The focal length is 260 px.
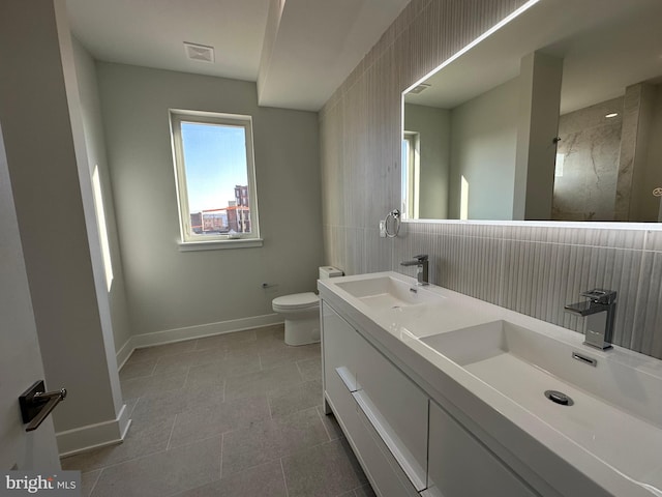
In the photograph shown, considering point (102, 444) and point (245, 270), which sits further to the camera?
point (245, 270)

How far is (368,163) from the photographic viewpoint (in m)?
1.90

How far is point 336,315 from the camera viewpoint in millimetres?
1312

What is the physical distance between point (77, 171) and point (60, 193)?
0.13 meters

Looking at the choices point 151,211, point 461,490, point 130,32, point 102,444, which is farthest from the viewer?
point 151,211

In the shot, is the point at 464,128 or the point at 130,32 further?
the point at 130,32

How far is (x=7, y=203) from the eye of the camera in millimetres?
534

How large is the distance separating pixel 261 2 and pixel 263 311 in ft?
8.65

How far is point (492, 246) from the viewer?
3.50ft

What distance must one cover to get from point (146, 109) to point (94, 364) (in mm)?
2135

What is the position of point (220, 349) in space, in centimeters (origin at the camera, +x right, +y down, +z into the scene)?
(-105, 96, 250)

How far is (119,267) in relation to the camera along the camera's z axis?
2.36m

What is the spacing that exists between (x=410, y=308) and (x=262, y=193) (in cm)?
216

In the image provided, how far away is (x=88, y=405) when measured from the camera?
1.43 meters

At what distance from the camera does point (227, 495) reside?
118cm

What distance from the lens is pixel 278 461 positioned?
1.33m

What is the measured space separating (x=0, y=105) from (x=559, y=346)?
2335mm

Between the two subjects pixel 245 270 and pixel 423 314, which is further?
pixel 245 270

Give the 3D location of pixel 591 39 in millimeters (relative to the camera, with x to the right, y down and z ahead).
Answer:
(757, -607, 764)

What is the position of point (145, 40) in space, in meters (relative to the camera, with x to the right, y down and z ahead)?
(-1.40, -1.56, 1.98)

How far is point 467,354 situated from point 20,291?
3.81 ft

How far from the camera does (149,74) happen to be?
234 cm

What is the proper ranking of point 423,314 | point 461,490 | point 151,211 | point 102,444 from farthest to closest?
1. point 151,211
2. point 102,444
3. point 423,314
4. point 461,490
